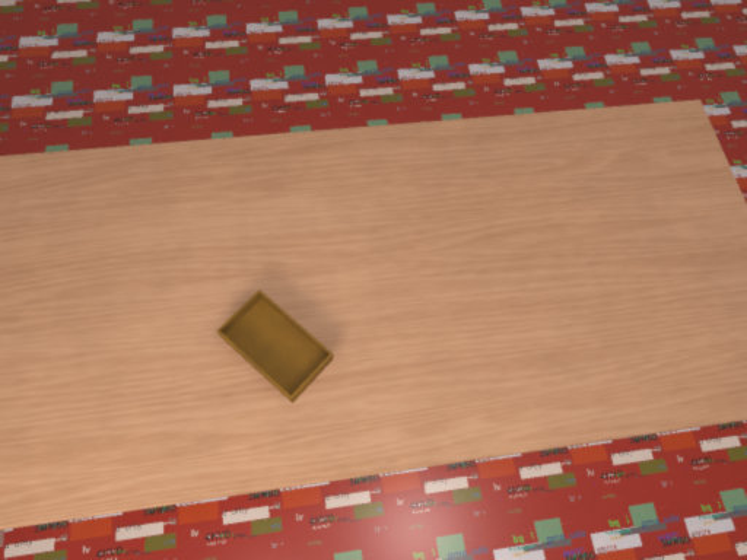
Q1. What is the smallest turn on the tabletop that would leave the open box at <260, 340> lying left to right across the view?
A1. approx. 41°

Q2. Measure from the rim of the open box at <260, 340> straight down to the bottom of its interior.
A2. approx. 2.3 centimetres

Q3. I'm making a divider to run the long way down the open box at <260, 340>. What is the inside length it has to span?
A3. approx. 12.4 centimetres

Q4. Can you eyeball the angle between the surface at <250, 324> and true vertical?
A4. approx. 89°

